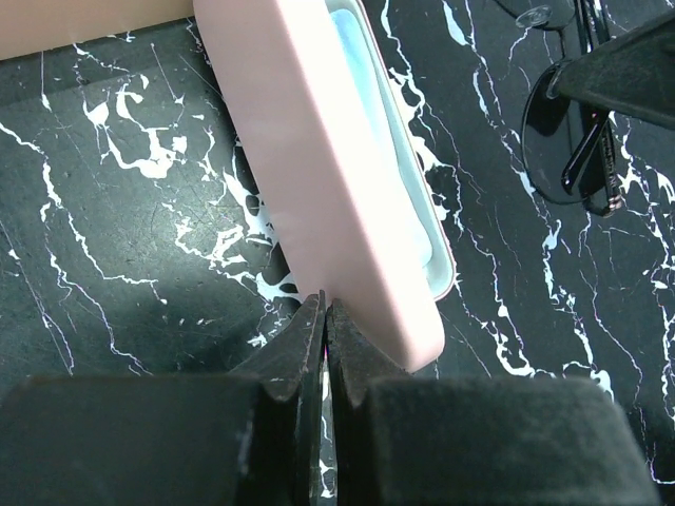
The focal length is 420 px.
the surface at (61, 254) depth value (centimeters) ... 16.6
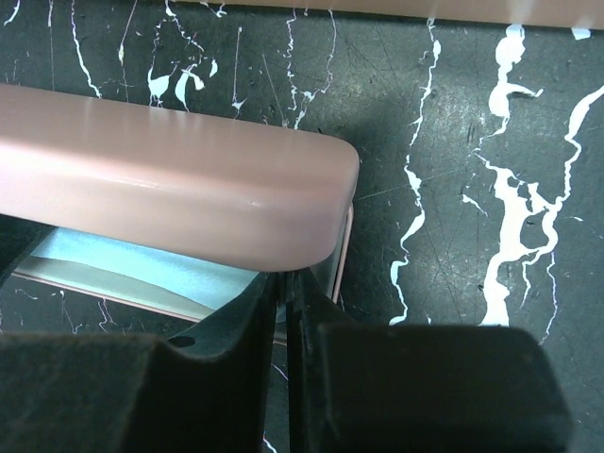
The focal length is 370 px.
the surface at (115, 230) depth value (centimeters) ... 9.6
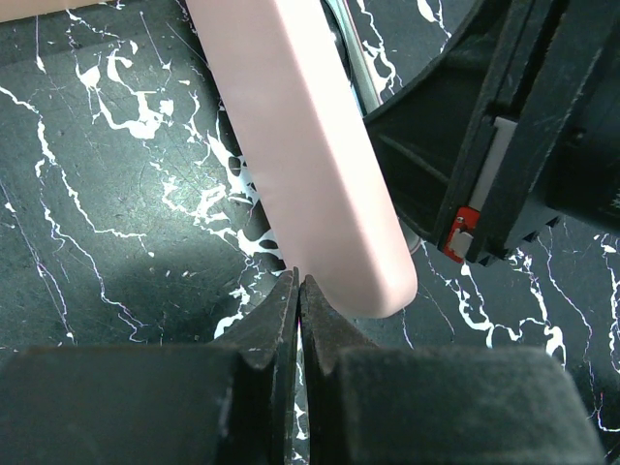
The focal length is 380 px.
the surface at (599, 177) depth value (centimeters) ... 9.7
